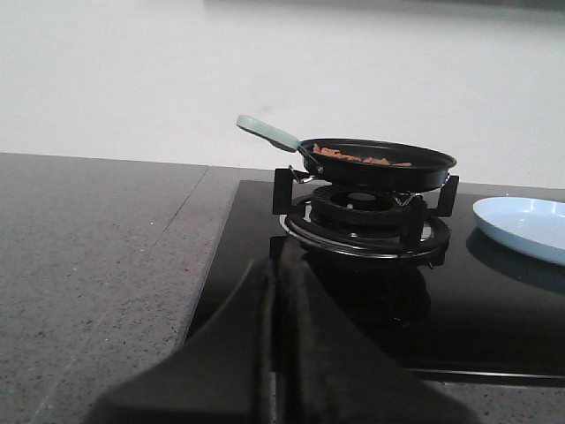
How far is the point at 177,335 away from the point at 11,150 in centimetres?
60.7

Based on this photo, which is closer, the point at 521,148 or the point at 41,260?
the point at 41,260

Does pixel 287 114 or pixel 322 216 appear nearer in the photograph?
pixel 322 216

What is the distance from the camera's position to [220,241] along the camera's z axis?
42.2cm

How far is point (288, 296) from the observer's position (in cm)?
10.7

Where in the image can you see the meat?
(362, 158)

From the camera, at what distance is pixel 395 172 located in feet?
1.276

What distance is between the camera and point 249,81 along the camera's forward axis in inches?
27.53

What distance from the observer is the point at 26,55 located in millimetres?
678

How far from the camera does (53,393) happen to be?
0.226 m

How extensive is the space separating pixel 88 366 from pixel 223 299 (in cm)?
9.9

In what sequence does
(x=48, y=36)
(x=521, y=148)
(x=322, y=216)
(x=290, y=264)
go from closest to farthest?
(x=290, y=264), (x=322, y=216), (x=48, y=36), (x=521, y=148)

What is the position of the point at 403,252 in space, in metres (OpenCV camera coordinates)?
(0.113, 0.056, 0.406)

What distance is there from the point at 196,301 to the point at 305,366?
0.259 meters

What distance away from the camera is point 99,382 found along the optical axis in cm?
23.6

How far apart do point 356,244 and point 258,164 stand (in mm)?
369

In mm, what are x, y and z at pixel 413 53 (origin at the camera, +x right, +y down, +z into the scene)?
(207, -221, 692)

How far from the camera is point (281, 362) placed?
0.096 meters
